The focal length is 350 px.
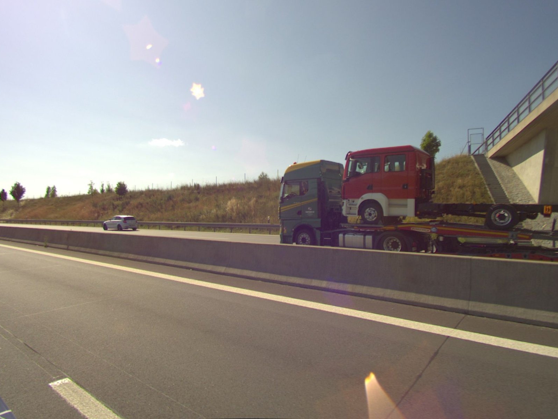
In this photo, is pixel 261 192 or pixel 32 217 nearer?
pixel 261 192

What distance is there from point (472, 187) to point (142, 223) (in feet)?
87.5

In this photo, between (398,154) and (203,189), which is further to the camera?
(203,189)

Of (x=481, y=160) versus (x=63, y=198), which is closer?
(x=481, y=160)

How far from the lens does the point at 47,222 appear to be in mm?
50354

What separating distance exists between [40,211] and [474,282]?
256 feet

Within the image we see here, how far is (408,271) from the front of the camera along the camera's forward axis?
584cm

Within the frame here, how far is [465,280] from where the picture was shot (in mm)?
5337

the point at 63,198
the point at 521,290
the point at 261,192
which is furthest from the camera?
the point at 63,198

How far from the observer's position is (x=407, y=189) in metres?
12.2

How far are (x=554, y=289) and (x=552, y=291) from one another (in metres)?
0.02

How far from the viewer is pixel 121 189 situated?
51.8m

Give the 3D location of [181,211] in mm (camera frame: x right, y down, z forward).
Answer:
(-11750, 202, 40893)

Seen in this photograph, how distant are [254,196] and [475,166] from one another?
2675cm

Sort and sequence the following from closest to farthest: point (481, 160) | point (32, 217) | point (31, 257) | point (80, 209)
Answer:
point (31, 257) < point (481, 160) < point (80, 209) < point (32, 217)

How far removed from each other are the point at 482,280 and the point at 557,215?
6.99 meters

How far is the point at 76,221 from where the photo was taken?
5212 centimetres

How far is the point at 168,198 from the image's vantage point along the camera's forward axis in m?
45.2

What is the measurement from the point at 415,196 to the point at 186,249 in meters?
7.67

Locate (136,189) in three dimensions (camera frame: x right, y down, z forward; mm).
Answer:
(-23781, -3254, 56099)

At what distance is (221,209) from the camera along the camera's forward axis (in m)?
35.7

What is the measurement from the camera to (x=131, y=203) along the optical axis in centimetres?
4834

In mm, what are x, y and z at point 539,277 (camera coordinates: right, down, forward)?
(3410, 871, 4869)
